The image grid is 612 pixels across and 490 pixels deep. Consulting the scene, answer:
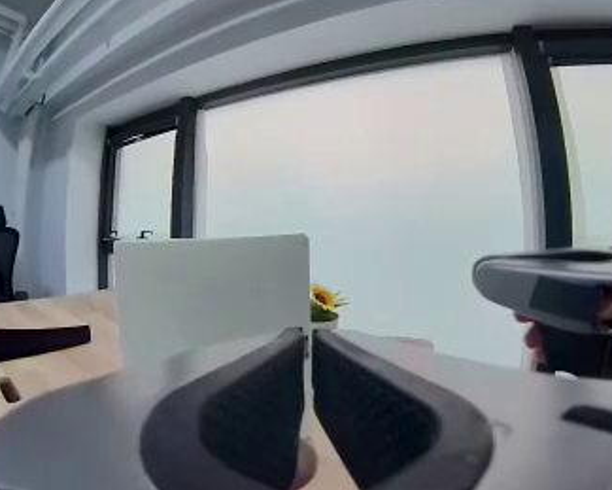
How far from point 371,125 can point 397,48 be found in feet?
1.175

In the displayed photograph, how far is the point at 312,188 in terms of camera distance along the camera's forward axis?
1257 millimetres

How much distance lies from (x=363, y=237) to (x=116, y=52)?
1.707 m

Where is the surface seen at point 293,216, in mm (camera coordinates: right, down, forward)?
(-57, -129, 1306)

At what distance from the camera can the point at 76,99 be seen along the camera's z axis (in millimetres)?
1625

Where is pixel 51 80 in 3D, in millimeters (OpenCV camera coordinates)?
(-1758, -1032, 1345)

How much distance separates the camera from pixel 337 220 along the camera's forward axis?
1.217 metres

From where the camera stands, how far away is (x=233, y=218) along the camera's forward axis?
1.461 m

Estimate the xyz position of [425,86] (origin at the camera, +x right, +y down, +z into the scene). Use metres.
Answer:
(0.503, -0.641, 1.004)

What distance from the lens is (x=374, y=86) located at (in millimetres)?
1094

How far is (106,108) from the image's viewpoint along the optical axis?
4.884 ft

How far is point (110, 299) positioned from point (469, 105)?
1.699m

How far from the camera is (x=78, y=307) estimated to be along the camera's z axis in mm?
965

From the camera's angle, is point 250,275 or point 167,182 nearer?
point 250,275

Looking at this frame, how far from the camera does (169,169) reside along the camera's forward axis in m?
1.652

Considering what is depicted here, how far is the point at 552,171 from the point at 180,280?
113.2 centimetres

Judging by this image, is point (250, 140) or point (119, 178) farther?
point (119, 178)

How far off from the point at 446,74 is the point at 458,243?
0.687 meters

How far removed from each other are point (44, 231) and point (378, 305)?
2556 millimetres

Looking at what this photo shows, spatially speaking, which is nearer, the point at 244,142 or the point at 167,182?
the point at 244,142

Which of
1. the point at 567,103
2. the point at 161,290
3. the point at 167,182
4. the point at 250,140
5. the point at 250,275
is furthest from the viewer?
the point at 167,182

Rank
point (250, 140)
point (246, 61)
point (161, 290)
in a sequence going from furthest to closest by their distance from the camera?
point (250, 140)
point (246, 61)
point (161, 290)

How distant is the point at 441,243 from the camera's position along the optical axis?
104.6cm
